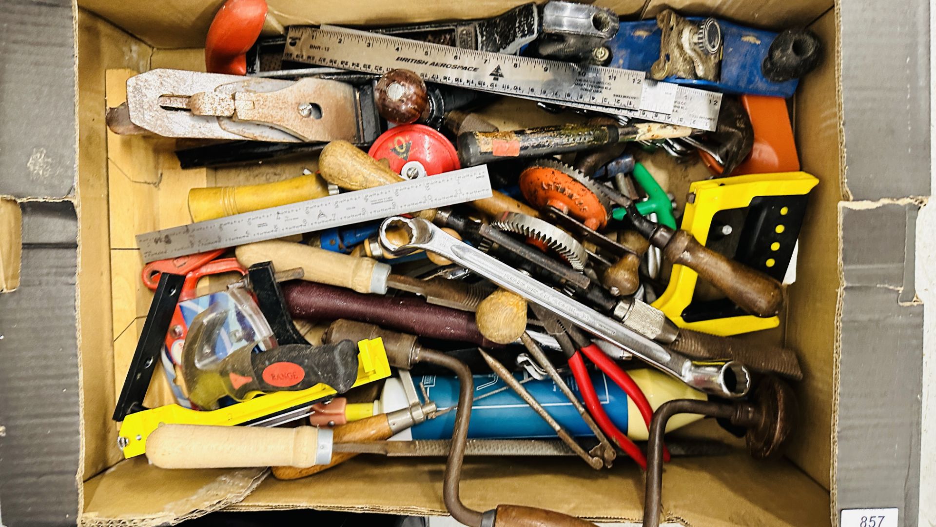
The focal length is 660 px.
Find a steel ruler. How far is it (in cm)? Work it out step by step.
Position in the image: (507, 74)
Edge pixels: (286, 40), (717, 108)
Apparent size = √((717 − 286)² + (108 − 40)²) = 436 px
Physical size ≈ 31.3 cm
Depth = focal length × physical size / apparent size = 660 × 31.3 / 436 = 47.4 cm
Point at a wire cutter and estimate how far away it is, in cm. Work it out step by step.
Position in the image: (586, 386)
Edge pixels: (532, 304), (665, 459)
Apparent size = √((665 − 532)² + (459 − 304)²) = 204 px
Physical size ≈ 14.4 cm
Depth = focal length × physical size / apparent size = 660 × 14.4 / 204 = 46.6 cm
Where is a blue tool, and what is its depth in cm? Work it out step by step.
Position in the image: (733, 56)
Edge pixels: (608, 45), (813, 66)
Apparent size = √((813 − 608)² + (66 − 45)²) = 206 px
Physical size ≈ 14.6 cm
Depth = focal length × physical size / apparent size = 660 × 14.6 / 206 = 46.8 cm
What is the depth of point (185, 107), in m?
0.446
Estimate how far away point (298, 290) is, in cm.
47.9
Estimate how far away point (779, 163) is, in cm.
46.8
